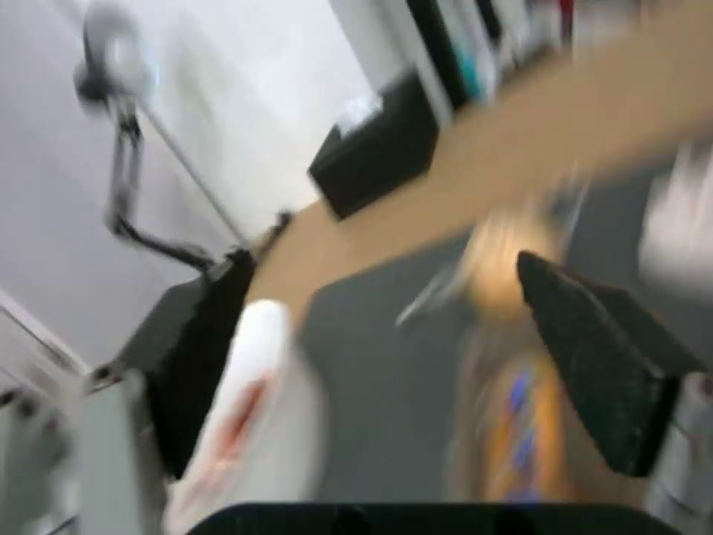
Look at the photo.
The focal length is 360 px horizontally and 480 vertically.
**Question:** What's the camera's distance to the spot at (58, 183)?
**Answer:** Approx. 36.6 inches

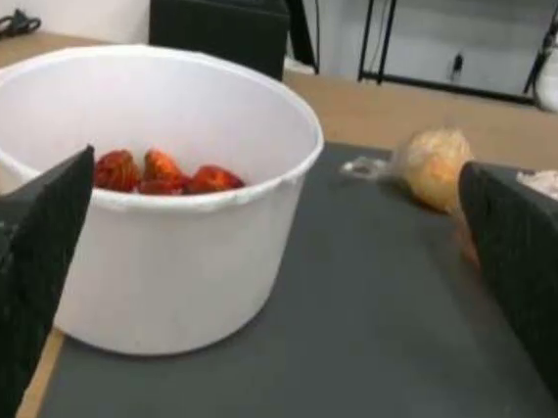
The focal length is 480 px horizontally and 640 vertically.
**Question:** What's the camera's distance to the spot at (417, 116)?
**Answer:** Approx. 28.4 inches

